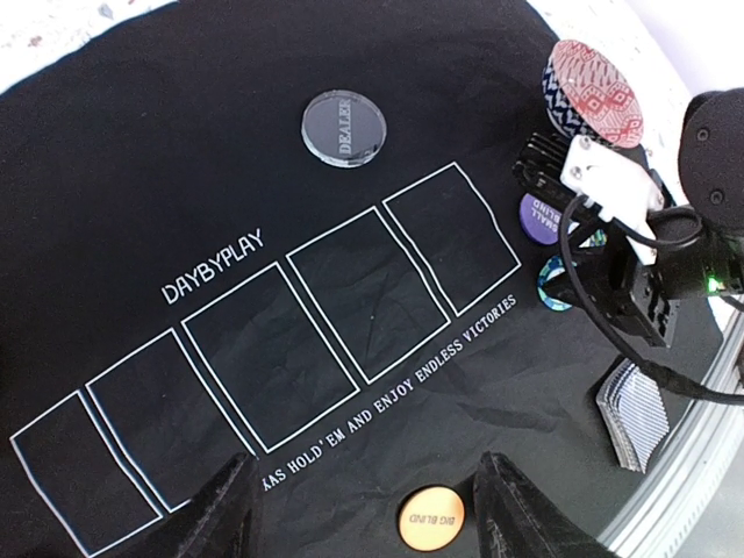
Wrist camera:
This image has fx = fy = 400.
the purple disc seen at <537, 219> separation from fingertips ... 0.26 m
